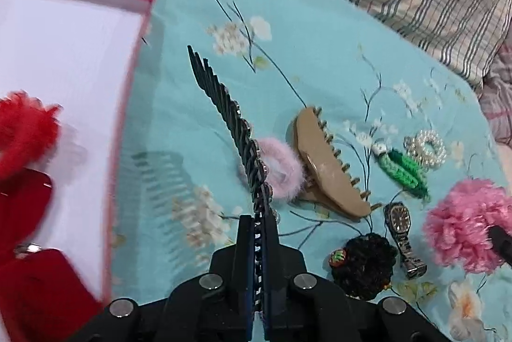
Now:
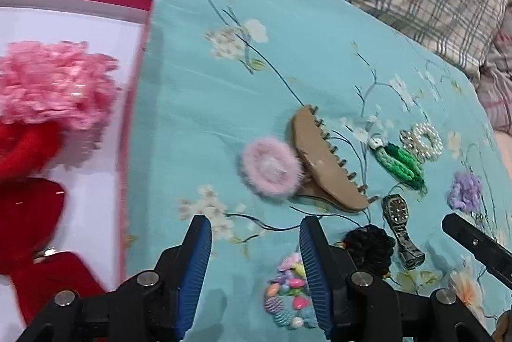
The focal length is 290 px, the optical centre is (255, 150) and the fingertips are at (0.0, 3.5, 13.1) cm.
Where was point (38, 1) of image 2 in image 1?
out of view
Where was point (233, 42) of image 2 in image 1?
[237, 39]
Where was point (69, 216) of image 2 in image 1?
[56, 210]
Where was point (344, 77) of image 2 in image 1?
[348, 80]
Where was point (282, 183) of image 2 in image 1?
[282, 186]
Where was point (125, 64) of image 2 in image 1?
[123, 55]
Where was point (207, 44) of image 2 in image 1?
[210, 39]
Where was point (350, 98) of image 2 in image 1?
[354, 101]
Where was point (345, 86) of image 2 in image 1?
[350, 89]
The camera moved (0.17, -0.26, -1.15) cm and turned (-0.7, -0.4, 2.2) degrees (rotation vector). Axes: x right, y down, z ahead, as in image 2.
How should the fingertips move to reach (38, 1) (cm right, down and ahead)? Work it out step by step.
Same point in image 1: out of view, so can't triangulate
Depth by eye ~ 18.2 cm
Right of the camera ~ -19.9 cm
Down from the camera ~ -13.6 cm
From the fingertips = (right, down, depth) - fingertips = (-19.9, -13.6, 18.2) - (0.0, 3.5, 13.1) = (-19.9, -17.1, 5.1) cm
Between the fingers? no
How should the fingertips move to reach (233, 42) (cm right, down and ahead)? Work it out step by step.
Same point in image 1: (237, 39)
Lens distortion: small
With the camera's turn undone = (237, 39) rotated by (0.7, 0.4, -2.2) degrees = (235, 36)
Disparity in y = 36 - 42 = -6 px, too small to triangulate
Depth by eye ~ 28.2 cm
Right of the camera ~ -2.2 cm
Down from the camera ~ -10.9 cm
From the fingertips = (right, down, depth) - fingertips = (-2.2, -10.9, 28.2) - (0.0, 3.5, 13.1) = (-2.2, -14.4, 15.1) cm
Between the fingers? no
